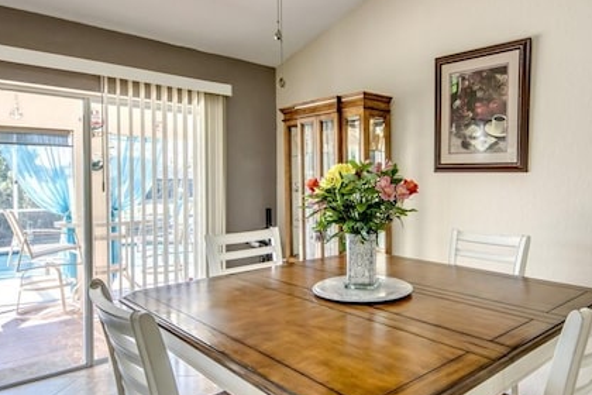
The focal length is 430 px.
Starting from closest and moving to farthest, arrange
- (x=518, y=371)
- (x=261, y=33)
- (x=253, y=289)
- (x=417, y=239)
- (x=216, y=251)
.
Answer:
(x=518, y=371) → (x=253, y=289) → (x=216, y=251) → (x=417, y=239) → (x=261, y=33)

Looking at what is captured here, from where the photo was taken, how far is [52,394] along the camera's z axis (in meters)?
2.84

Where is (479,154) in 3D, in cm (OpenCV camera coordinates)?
(112, -26, 252)

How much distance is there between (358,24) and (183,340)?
2.75m

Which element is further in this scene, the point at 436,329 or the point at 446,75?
the point at 446,75

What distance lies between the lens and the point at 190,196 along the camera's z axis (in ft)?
11.8

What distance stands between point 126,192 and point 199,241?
69 cm

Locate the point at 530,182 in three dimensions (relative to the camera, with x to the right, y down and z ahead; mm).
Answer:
(1325, -83, 2307)

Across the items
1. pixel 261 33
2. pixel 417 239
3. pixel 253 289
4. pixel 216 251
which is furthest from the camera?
pixel 261 33

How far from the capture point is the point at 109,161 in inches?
127

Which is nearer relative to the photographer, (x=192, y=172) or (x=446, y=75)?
(x=446, y=75)

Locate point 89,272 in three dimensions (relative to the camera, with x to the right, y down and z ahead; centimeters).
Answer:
(-141, 52, 322)

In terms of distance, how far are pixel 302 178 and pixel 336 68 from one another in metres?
0.93

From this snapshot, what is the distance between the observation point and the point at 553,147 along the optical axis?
7.21ft

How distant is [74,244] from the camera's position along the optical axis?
10.7 ft

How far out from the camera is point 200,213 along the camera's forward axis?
3.65 metres

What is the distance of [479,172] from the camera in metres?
2.55

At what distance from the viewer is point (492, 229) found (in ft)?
8.21

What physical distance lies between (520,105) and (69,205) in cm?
300

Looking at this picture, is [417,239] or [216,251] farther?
[417,239]

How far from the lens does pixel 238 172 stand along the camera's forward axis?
387 cm

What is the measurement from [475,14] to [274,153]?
2133 mm

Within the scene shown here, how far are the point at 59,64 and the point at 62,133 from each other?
0.49 m
